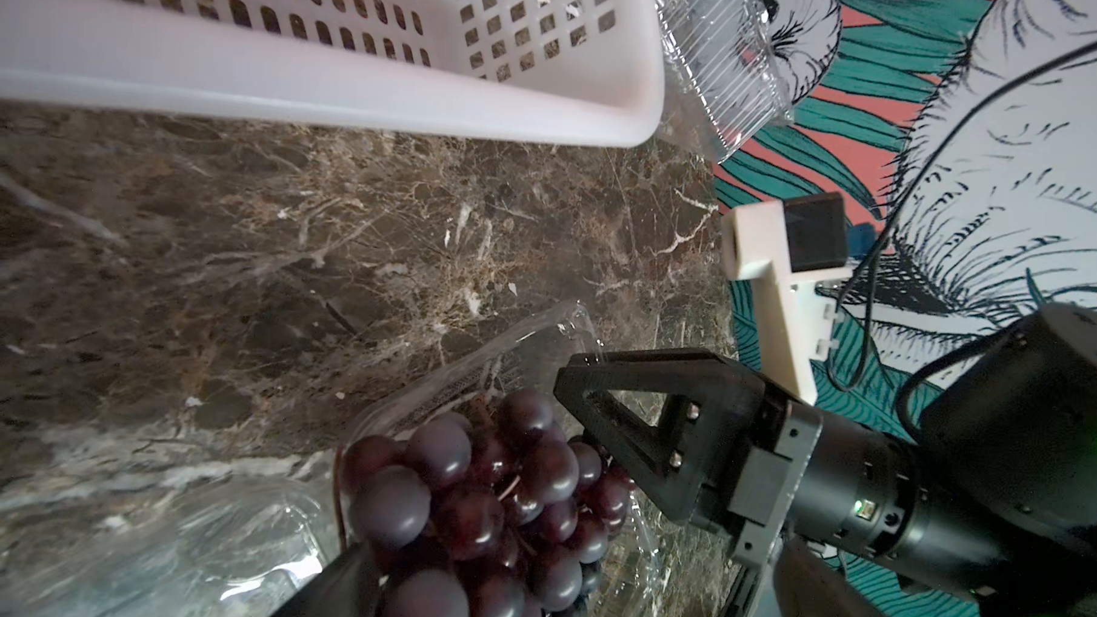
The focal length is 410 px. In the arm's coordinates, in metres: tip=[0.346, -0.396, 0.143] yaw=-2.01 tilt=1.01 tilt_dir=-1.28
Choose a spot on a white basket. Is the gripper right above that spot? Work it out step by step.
White basket: at (539, 53)
Where the gripper would land: (473, 528)
Gap right in the image: about 0.047 m
Gap up in the image: about 0.184 m
Image right, in the arm's axes = (cos(yaw), sin(yaw)) = (cos(-2.01), sin(-2.01)) = (-0.425, -0.905)
Image up, in the arm's axes = (-sin(yaw), cos(yaw)) = (0.905, -0.425)
Move = gap right * image right + gap up * image up = 0.047 * (-0.425, -0.905) + 0.184 * (0.905, -0.425) = (0.147, -0.121) m
Target = tip + move = (0.346, -0.396) + (0.147, -0.121) = (0.493, -0.517) m
Length of the move = sqrt(0.147^2 + (-0.121)^2) = 0.190 m
Lined up (within 0.02 m)? 0.190 >= 0.02, so no
